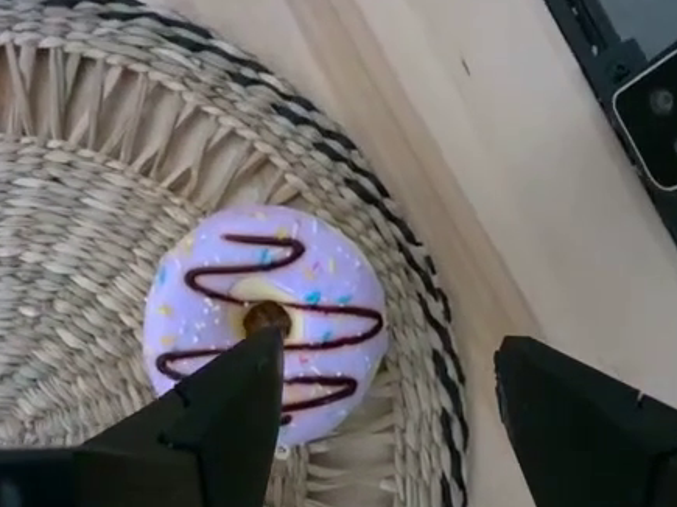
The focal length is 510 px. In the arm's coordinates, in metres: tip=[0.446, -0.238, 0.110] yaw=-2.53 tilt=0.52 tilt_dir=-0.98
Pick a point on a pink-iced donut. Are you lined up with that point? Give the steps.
Pink-iced donut: at (263, 296)
Where the gripper would land: (380, 349)
Error right in the picture: about -0.038 m
Error up in the picture: about 0.018 m
Picture right, in the arm's axes = (cos(yaw), sin(yaw)) = (cos(-2.53), sin(-2.53)) = (-0.819, -0.574)
Picture up, in the arm's axes = (-sin(yaw), cos(yaw)) = (0.574, -0.819)
Move = error right * picture right + error up * picture up = -0.038 * (-0.819, -0.574) + 0.018 * (0.574, -0.819) = (0.041, 0.007) m
Target = tip + move = (0.446, -0.238) + (0.041, 0.007) = (0.487, -0.231) m
Length of the move = sqrt(0.041^2 + 0.007^2) = 0.042 m
Lined up (within 0.02 m)? 0.042 >= 0.02, so no
